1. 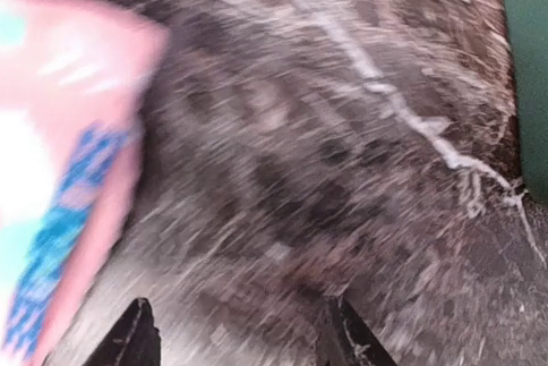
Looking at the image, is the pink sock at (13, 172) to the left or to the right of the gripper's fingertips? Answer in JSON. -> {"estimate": "left"}
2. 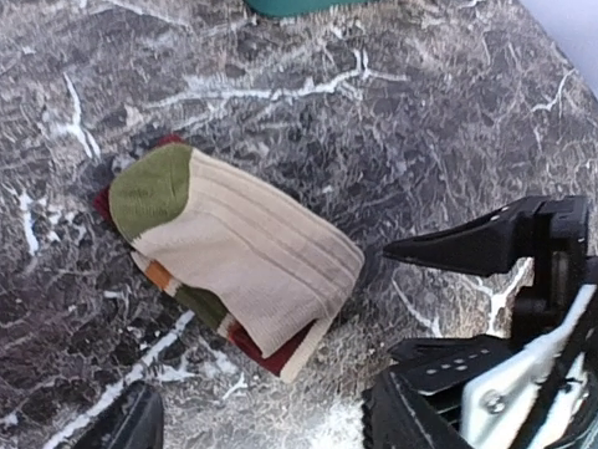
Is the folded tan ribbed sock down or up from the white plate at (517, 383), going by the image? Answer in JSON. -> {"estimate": "up"}
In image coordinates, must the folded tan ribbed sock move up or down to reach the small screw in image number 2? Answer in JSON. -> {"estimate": "down"}
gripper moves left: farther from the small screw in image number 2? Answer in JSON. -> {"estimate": true}
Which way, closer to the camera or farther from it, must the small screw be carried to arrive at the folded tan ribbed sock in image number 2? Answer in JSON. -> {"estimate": "farther"}
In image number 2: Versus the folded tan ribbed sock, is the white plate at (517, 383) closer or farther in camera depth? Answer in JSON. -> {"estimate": "closer"}
